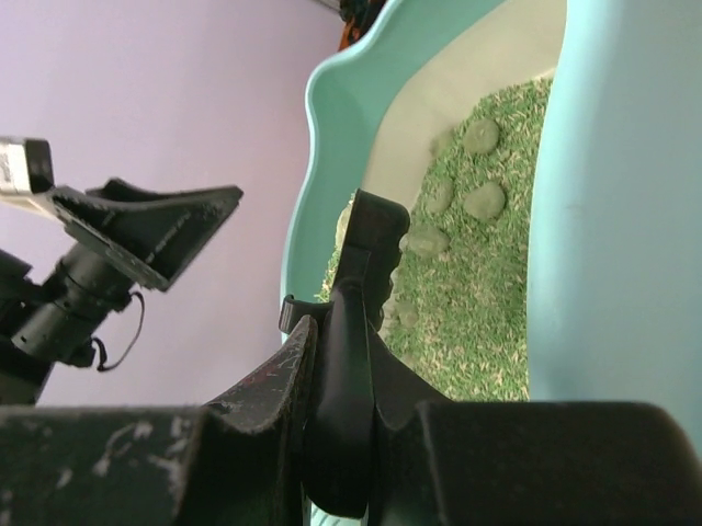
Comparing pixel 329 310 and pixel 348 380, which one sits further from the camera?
pixel 329 310

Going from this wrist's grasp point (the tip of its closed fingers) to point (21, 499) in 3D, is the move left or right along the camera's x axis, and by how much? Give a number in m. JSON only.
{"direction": "left", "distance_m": 0.019}

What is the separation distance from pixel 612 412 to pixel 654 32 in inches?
6.37

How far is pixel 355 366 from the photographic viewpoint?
0.099 metres

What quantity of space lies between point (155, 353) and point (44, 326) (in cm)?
43.0

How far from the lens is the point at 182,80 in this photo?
2.373ft

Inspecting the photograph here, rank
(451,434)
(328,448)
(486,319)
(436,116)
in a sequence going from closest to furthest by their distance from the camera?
(451,434) → (328,448) → (486,319) → (436,116)

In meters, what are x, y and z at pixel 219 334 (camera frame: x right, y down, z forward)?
(-0.241, 0.126, 0.792)

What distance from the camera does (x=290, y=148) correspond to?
0.811 meters

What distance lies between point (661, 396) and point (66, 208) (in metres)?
0.343

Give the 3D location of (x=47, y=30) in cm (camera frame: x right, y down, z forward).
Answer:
(-45.6, -35.6, 63.9)

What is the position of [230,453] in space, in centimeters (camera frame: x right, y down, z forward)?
(-1.1, 1.8, 4.1)

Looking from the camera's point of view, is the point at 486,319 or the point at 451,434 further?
the point at 486,319

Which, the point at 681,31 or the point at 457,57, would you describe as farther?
the point at 457,57

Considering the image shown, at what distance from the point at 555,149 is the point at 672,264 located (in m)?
0.053

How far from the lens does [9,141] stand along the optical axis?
12.24 inches

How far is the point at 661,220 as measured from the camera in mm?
138

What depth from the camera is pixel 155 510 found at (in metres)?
0.029

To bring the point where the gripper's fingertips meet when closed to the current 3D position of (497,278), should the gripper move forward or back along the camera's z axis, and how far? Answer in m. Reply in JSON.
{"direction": "forward", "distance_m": 0.192}

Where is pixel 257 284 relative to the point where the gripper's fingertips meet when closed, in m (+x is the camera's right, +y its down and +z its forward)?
(-0.173, 0.013, 0.662)

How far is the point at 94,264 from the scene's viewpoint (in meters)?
0.337

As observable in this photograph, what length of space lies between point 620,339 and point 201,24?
810 mm

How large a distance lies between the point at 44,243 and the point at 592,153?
2.429ft

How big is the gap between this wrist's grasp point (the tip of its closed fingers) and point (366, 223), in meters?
0.050

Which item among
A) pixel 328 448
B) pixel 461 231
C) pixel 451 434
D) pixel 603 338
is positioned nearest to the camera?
pixel 451 434

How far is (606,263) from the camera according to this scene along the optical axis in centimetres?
13.5

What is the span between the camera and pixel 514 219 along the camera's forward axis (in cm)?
34.2
